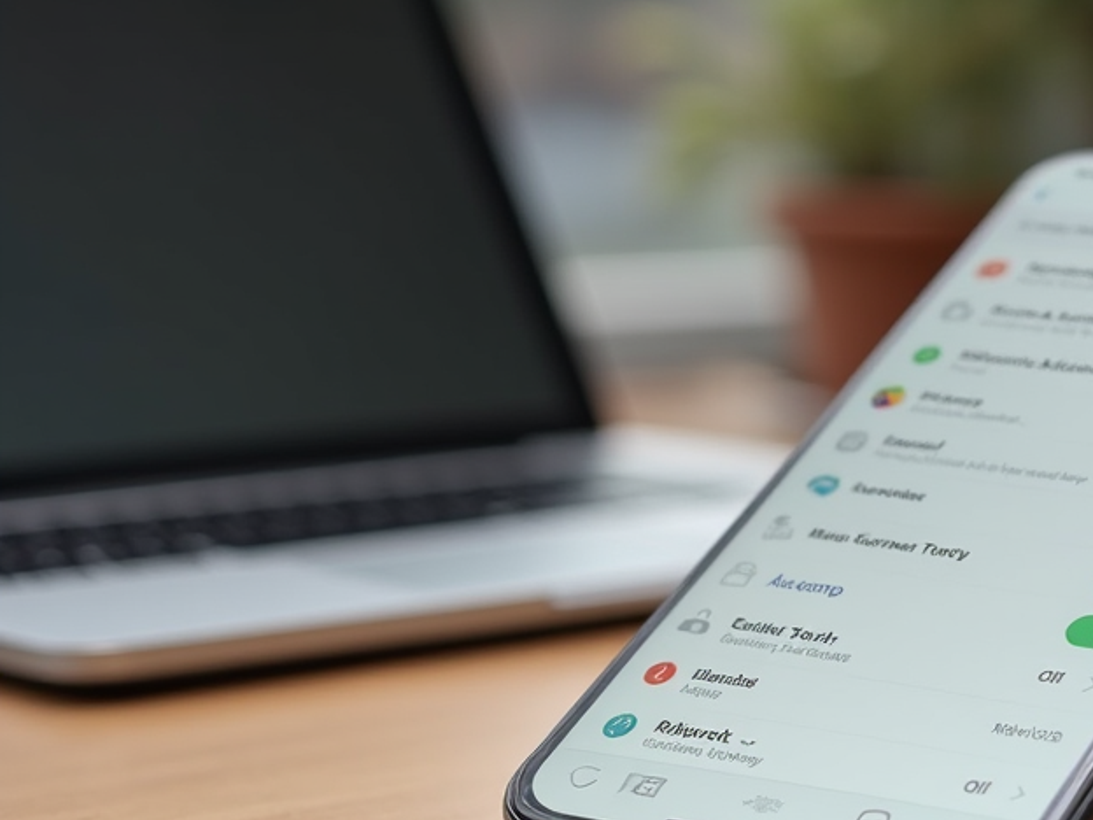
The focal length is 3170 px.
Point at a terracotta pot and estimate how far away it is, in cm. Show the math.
Position in the image: (866, 265)
Endpoints: (801, 365), (916, 190)
Apparent span = √((916 - 801)² + (365 - 190)²) = 209 px
Physical span ≈ 8.8 cm
Depth = focal length × physical span / apparent span = 3170 × 8.8 / 209 = 133.5 cm
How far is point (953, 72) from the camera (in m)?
1.478
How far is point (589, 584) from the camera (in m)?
0.833
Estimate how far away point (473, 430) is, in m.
1.033
